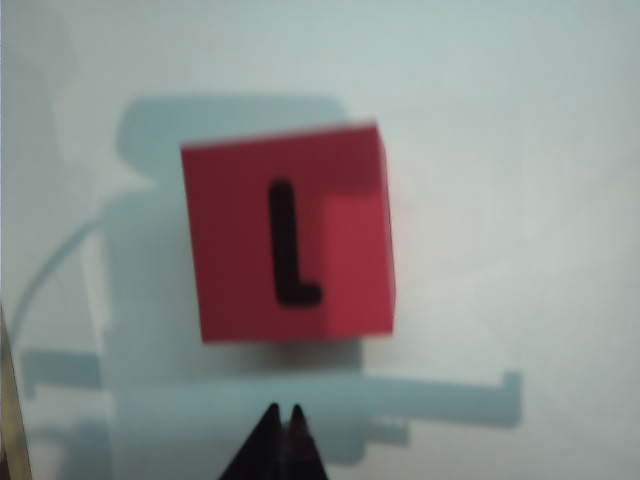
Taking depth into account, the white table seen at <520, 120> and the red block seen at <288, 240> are 9 centimeters apart.
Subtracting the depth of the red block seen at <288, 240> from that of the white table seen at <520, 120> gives 4 centimeters.
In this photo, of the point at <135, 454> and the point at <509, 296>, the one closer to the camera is the point at <509, 296>.
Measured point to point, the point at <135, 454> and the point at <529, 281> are 16 centimeters apart.
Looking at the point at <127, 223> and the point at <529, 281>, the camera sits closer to the point at <529, 281>.
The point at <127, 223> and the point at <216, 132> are 5 centimeters apart.
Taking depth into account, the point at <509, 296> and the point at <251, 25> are 13 centimeters apart.
